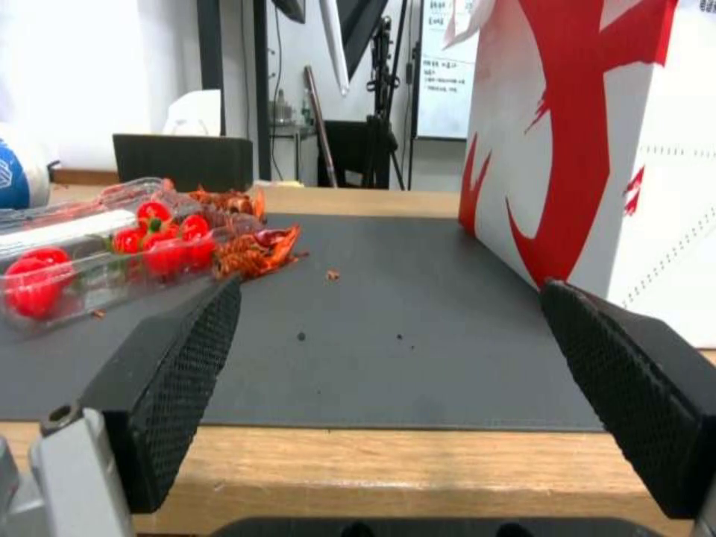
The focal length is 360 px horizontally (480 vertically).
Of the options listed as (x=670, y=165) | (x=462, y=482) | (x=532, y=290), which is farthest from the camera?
(x=532, y=290)

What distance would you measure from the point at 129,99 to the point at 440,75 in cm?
210.2

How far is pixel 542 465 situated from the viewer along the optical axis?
153 mm

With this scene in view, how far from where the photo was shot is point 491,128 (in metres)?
0.363

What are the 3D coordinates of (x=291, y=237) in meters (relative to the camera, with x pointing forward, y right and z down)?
(0.359, -0.068, -0.023)

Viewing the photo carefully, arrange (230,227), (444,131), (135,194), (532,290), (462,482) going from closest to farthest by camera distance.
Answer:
(462,482) < (532,290) < (230,227) < (135,194) < (444,131)

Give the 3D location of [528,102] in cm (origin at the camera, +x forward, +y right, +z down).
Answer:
(29.4, 13.8, -10.2)

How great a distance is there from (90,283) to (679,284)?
1.284 feet

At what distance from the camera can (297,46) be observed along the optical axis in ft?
8.477

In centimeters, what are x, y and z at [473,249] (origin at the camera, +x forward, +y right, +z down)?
(41.0, 12.9, -1.6)

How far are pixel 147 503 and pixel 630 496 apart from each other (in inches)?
6.61

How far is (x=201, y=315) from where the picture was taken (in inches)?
3.73

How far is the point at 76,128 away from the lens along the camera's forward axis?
0.717 m

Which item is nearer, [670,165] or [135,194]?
[670,165]

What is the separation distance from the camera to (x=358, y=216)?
0.544 m

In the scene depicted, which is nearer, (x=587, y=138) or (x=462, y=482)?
(x=462, y=482)

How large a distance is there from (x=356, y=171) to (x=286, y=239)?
239.5 cm

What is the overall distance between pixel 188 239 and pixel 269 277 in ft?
0.246

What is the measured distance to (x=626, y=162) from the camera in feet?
0.692

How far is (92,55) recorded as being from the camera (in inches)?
26.68

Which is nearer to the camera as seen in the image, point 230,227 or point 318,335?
point 318,335

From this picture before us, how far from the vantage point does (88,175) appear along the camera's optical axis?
735 millimetres

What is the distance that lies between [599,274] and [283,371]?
203 mm
